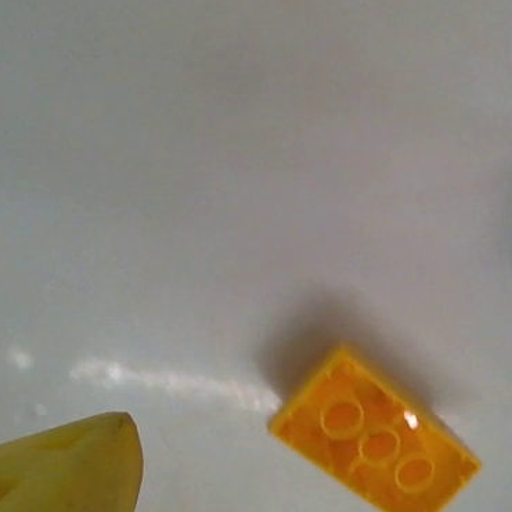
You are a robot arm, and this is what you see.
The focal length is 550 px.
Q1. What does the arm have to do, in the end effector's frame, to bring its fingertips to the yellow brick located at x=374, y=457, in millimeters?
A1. Go 12 mm right, 59 mm down and 50 mm forward.

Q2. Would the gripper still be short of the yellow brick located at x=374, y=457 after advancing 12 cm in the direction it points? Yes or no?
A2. no

